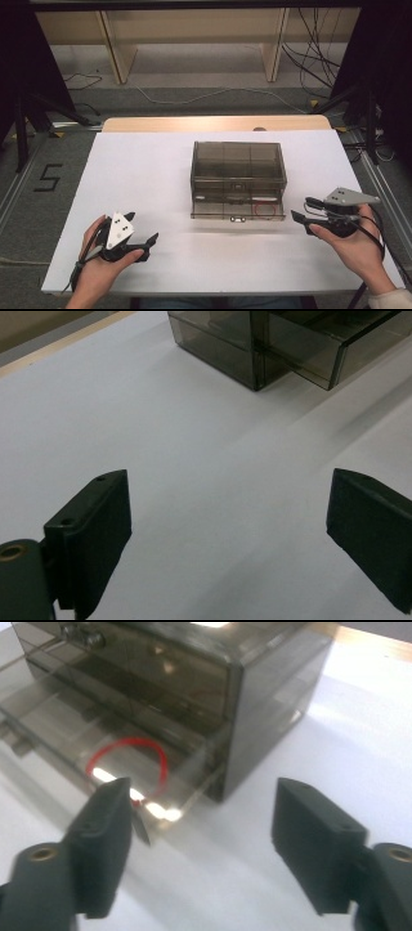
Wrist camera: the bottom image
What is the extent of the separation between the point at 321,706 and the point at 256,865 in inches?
6.87

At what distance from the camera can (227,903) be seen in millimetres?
166

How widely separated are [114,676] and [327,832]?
6.83 inches

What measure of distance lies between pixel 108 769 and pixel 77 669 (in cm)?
8.2

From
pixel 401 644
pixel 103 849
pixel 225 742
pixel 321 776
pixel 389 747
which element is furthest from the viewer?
pixel 401 644

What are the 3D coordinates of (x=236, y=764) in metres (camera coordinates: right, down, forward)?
(0.018, -0.007, 0.188)

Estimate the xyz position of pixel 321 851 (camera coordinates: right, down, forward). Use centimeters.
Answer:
(2.8, 1.9, 7.6)

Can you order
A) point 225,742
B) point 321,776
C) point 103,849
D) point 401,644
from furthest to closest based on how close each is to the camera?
point 401,644
point 321,776
point 225,742
point 103,849

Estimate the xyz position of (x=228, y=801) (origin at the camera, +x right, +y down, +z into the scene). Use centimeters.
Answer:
(1.5, 1.8, 21.0)

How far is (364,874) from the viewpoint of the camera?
2.77 inches

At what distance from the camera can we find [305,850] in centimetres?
8.3

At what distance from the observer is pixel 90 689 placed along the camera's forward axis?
228 millimetres

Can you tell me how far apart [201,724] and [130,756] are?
8.3cm

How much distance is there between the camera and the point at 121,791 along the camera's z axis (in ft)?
0.287

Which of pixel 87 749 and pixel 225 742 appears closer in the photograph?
pixel 225 742

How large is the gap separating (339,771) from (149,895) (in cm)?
16.6

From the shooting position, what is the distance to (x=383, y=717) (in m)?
0.279

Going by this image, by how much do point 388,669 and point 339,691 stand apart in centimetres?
7.6

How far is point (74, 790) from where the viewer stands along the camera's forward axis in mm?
209

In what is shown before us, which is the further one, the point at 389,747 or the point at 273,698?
the point at 389,747

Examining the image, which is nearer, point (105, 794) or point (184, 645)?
point (105, 794)

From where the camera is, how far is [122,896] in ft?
0.537

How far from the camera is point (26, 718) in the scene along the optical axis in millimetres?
250
